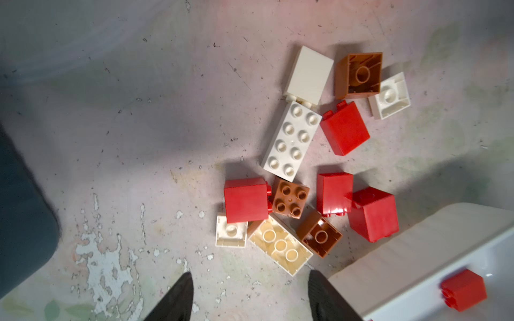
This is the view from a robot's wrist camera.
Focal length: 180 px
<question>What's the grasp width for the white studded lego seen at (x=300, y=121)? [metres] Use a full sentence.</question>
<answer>The breadth of the white studded lego seen at (x=300, y=121) is about 0.035 m.</answer>
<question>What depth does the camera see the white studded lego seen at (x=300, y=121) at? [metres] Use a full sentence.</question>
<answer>The white studded lego seen at (x=300, y=121) lies at roughly 0.167 m from the camera.</answer>
